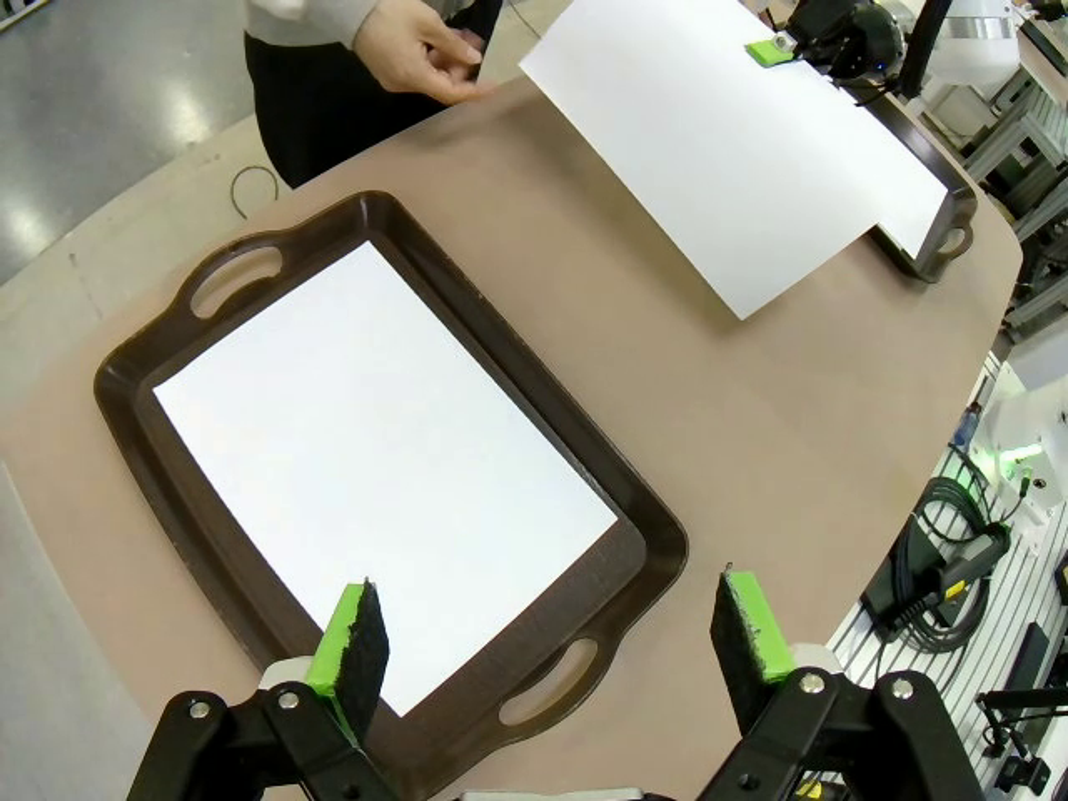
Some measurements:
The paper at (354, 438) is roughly 20.7 cm across.
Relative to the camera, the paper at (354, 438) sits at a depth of 41.8 cm.
